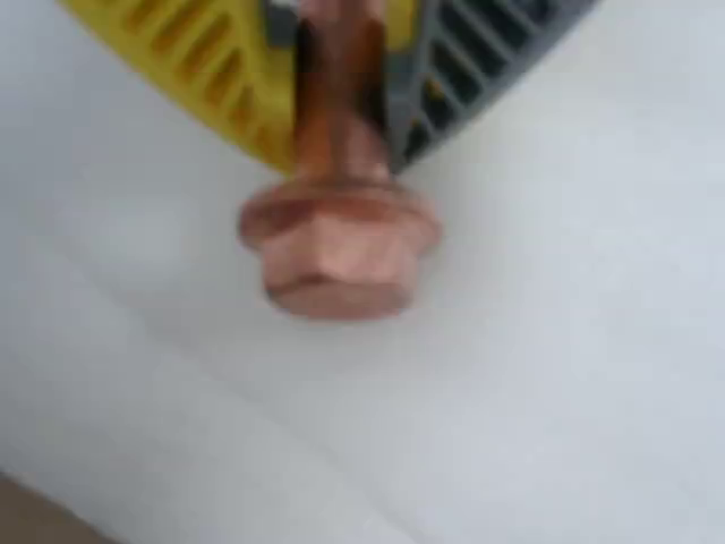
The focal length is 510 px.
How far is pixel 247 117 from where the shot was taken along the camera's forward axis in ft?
0.298

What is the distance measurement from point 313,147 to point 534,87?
2.47 inches

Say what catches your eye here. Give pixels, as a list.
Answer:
- copper bolt [338,247]

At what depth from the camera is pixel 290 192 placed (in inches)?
3.19

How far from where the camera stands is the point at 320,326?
0.425 feet

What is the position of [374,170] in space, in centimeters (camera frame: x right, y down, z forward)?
(0.4, -1.7, 9.3)

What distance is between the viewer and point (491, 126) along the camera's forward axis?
124mm

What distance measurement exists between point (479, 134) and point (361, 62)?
39 mm

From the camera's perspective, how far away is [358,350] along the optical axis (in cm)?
13.0

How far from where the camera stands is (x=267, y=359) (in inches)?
5.11

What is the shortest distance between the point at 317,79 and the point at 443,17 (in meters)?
0.032

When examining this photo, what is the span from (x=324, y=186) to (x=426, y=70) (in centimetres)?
2.3

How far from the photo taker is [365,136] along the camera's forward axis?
0.094 meters

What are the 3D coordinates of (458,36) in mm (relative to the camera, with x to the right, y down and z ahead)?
(15, -32, 72)

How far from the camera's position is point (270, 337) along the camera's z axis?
0.129m
